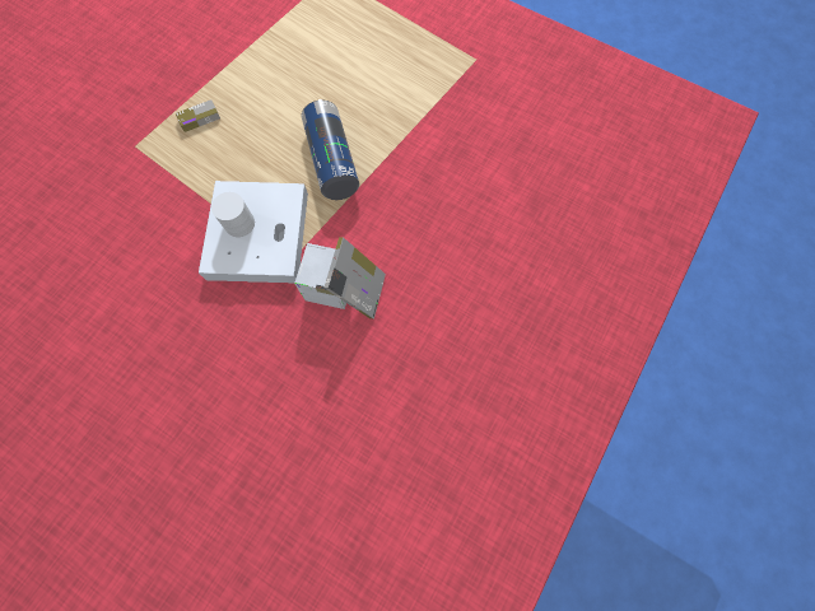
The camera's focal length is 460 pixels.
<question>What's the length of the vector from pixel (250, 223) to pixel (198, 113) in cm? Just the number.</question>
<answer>21.9</answer>
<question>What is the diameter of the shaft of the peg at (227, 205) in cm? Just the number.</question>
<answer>3.9</answer>
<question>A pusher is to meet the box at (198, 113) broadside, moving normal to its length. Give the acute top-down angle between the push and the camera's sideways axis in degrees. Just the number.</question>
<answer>60</answer>
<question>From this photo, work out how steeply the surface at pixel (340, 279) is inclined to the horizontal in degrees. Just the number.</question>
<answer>61</answer>
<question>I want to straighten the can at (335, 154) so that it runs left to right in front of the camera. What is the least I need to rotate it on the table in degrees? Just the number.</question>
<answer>74</answer>
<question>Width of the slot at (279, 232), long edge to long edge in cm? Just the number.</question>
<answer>1.3</answer>
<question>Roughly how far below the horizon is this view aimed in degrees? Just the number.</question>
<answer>72</answer>
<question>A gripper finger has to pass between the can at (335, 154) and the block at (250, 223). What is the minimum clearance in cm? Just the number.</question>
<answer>1.9</answer>
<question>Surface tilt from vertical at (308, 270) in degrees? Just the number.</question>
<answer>90</answer>
